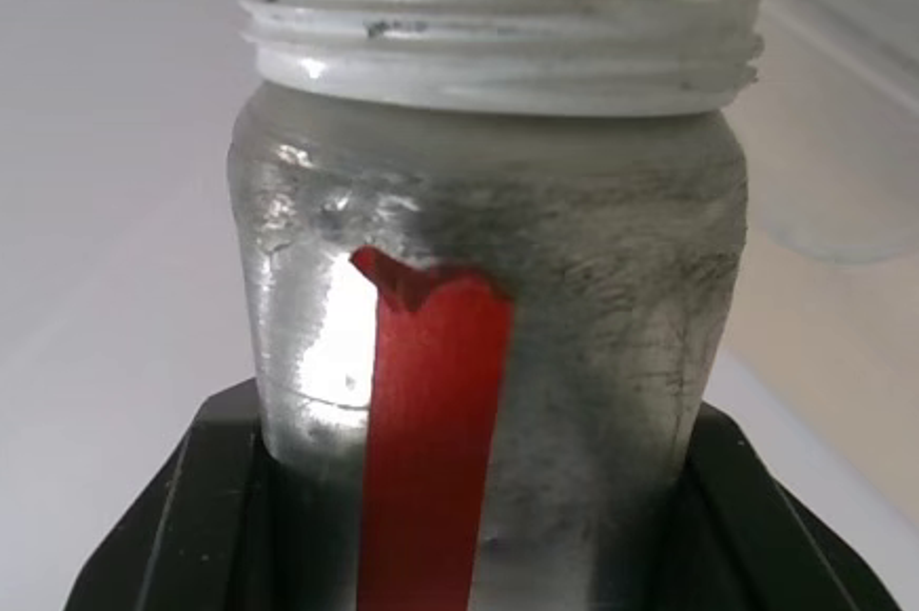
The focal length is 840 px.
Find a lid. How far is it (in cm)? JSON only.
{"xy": [450, 34], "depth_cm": 5.7}
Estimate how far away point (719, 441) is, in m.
0.08
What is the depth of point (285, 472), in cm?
7.5
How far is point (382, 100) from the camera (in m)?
0.06
